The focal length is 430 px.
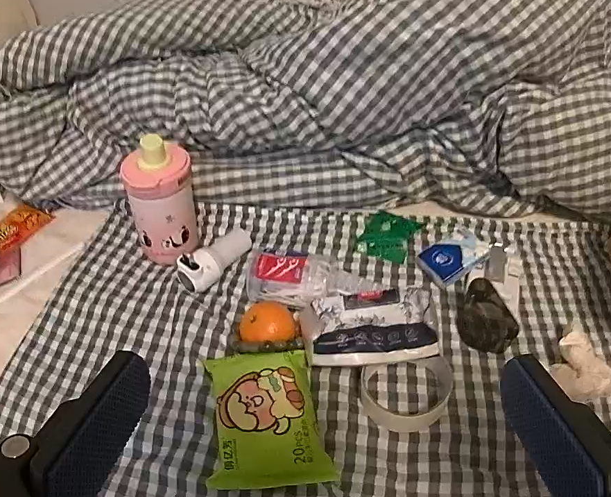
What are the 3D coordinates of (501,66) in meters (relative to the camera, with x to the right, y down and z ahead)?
(0.231, -0.214, 0.435)

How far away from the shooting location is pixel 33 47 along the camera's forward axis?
0.465 meters

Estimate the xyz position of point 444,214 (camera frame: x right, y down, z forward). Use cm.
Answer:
(19.4, -4.7, 57.4)

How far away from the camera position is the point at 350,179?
0.562 meters

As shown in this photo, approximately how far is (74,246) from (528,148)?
2.081 ft

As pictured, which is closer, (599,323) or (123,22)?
(599,323)

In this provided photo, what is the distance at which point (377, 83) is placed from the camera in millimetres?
464

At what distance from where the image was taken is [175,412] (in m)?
0.367

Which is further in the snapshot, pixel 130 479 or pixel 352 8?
pixel 352 8

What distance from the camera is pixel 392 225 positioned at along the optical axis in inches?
20.82

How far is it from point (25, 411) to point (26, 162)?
37.0 cm

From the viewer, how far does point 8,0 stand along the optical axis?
1098 mm

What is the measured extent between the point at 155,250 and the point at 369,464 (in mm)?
357

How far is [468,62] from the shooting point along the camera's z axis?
1.433 feet

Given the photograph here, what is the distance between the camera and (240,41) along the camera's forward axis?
1.925ft

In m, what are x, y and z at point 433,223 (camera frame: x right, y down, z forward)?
(0.168, -0.032, 0.547)

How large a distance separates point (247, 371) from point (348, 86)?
32.9 cm

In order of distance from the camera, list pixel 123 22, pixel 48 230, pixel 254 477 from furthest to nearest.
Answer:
pixel 48 230, pixel 123 22, pixel 254 477

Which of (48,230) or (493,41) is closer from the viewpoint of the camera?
(493,41)

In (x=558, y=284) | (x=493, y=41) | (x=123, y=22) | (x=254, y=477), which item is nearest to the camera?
(x=254, y=477)

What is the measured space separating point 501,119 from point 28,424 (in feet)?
2.101

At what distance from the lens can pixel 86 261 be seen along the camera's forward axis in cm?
50.8
